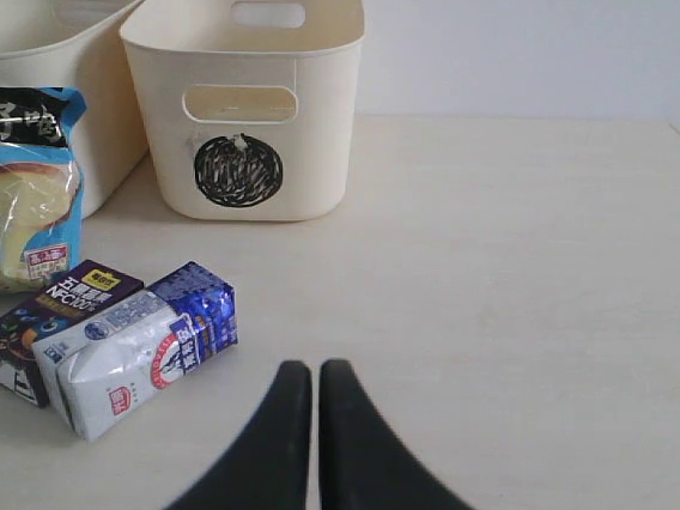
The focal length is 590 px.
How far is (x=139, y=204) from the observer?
497 millimetres

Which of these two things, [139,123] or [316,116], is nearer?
[316,116]

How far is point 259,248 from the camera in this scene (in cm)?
45.3

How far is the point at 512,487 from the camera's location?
301mm

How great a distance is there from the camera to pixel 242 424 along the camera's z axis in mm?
324

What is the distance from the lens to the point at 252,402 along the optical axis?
1.099 feet

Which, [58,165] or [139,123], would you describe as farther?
[139,123]

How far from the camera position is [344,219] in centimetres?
48.8

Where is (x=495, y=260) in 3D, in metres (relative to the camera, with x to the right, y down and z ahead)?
(0.117, 0.004, 0.450)

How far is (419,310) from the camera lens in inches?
15.83

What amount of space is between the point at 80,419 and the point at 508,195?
15.19 inches

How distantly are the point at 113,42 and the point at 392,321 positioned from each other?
30.0cm

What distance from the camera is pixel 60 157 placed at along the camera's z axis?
38.4 centimetres

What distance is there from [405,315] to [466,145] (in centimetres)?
27.2

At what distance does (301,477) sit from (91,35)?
0.429m

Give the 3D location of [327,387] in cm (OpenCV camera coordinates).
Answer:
(-0.2, 2.3, 10.4)

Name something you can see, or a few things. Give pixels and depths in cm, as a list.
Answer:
- white-and-blue carton [140,362]: 30.8 cm
- circle bin [248,101]: 49.4 cm
- dark purple carton [56,317]: 31.7 cm

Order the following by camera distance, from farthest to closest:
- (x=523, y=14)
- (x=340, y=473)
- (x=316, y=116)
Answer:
(x=523, y=14) > (x=316, y=116) > (x=340, y=473)
